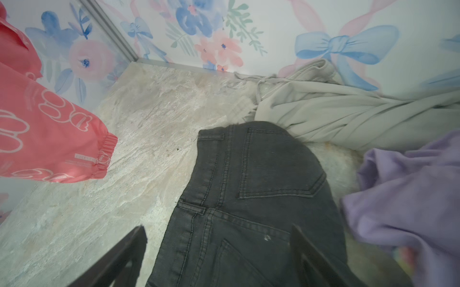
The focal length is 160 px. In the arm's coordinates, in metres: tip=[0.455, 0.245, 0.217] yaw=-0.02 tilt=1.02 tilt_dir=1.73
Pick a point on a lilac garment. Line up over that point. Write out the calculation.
Lilac garment: pixel (405, 209)
Spot straight below the gripper: (247, 239)
Gap right in the picture ~ 0.174 m
Gap up in the picture ~ 0.023 m
Picture right, in the arm's axes = (cos(yaw), sin(yaw)) = (cos(-0.02), sin(-0.02)) = (1.000, -0.020)
Picture up, in the arm's axes = (-sin(yaw), cos(yaw)) = (0.020, 1.000)
Move = gap right * picture right + gap up * picture up = 0.174 * (1.000, -0.020) + 0.023 * (0.020, 1.000) = (0.174, 0.020) m
Goal = tip + move = (0.455, 0.245) + (0.174, 0.020) = (0.629, 0.265) m
Length of the move = sqrt(0.174**2 + 0.020**2) = 0.175 m
Already lined up (within 0.02 m)? 0.175 >= 0.02, so no
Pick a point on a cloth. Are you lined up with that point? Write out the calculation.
Cloth: pixel (257, 187)
Spot straight below the gripper: (247, 239)
Gap right in the picture ~ 0.022 m
Gap up in the picture ~ 0.066 m
Picture right, in the arm's axes = (cos(yaw), sin(yaw)) = (cos(-0.02), sin(-0.02)) = (1.000, -0.020)
Picture up, in the arm's axes = (-sin(yaw), cos(yaw)) = (0.020, 1.000)
Move = gap right * picture right + gap up * picture up = 0.022 * (1.000, -0.020) + 0.066 * (0.020, 1.000) = (0.023, 0.066) m
Goal = tip + move = (0.455, 0.245) + (0.023, 0.066) = (0.478, 0.311) m
Length of the move = sqrt(0.023**2 + 0.066**2) = 0.070 m
Lined up (within 0.02 m)? 0.070 >= 0.02, so no
